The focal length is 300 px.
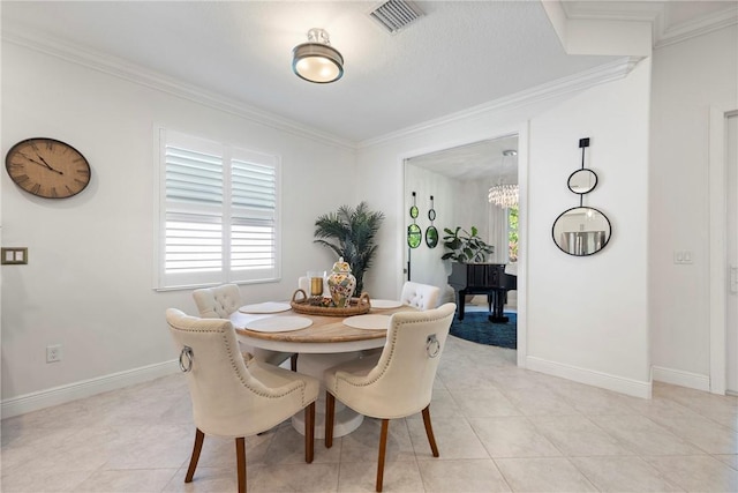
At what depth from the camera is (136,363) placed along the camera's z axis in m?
2.80

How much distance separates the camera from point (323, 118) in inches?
151

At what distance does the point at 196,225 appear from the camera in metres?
3.17

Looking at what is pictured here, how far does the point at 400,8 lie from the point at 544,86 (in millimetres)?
1816

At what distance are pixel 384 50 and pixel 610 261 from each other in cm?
268

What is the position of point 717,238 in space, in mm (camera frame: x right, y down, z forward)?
(2939, -68, 2562)

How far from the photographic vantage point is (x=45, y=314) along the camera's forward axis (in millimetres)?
2371

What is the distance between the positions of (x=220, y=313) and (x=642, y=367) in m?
3.52

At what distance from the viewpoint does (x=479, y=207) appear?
286 inches

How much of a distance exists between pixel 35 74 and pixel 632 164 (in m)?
4.84

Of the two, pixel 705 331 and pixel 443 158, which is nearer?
pixel 705 331

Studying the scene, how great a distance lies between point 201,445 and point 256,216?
8.36 feet

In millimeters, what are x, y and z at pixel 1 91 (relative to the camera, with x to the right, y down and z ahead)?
(-2660, -1119, 2203)

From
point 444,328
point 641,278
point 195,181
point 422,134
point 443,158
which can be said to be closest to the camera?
point 444,328

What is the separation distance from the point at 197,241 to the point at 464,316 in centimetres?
432

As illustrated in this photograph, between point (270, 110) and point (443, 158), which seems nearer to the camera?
point (270, 110)

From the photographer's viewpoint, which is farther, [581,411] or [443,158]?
[443,158]

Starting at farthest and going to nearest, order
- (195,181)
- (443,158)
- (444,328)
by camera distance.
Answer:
(443,158)
(195,181)
(444,328)

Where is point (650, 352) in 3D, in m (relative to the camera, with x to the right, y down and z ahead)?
(2.59, 0.97, 2.79)

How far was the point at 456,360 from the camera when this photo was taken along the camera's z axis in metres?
3.38

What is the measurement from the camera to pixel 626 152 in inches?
103

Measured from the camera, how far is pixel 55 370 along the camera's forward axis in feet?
7.91

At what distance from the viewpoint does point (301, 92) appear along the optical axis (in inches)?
125
